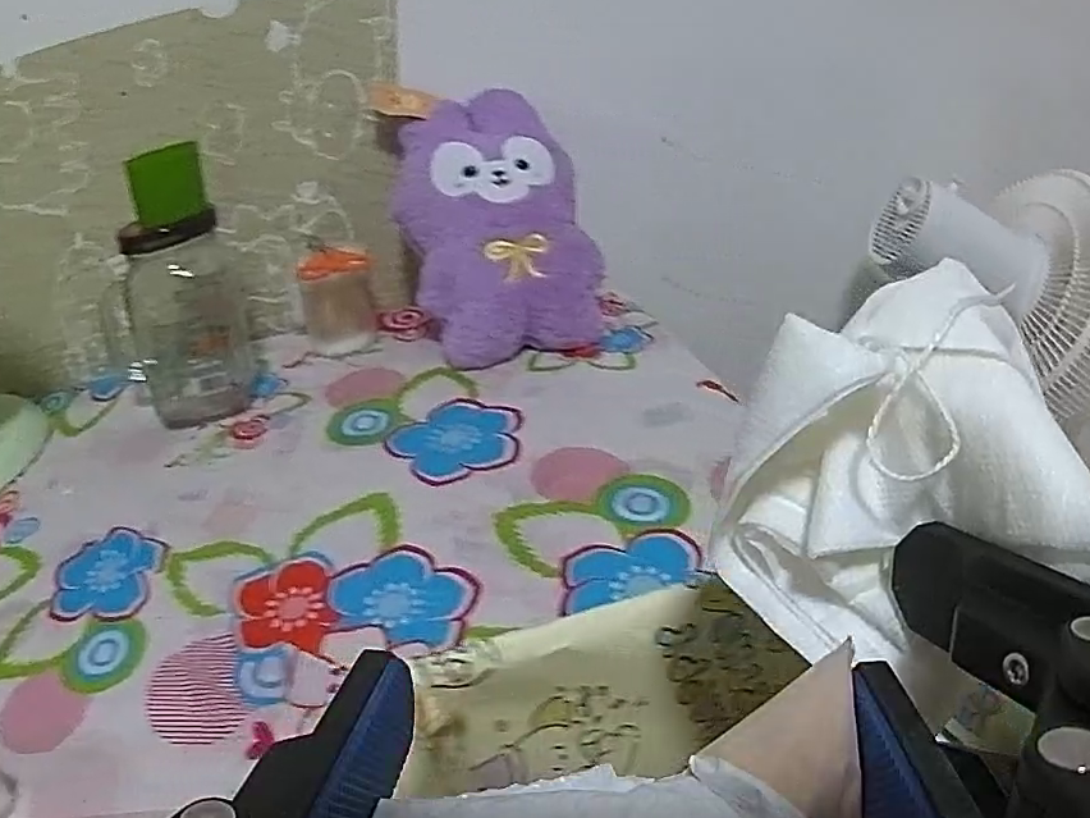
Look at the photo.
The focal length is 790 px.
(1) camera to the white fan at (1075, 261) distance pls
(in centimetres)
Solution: Looks like 60.6 cm.
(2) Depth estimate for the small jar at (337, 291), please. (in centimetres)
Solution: Roughly 53.6 cm.
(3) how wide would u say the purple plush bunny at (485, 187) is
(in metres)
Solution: Around 0.116 m, I'd say.
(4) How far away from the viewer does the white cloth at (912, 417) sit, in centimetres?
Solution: Roughly 11.8 cm.
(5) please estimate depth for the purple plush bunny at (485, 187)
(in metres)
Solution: I'd say 0.524 m.
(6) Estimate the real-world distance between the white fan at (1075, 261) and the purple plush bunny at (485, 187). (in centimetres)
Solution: Best guess: 50.9 cm.
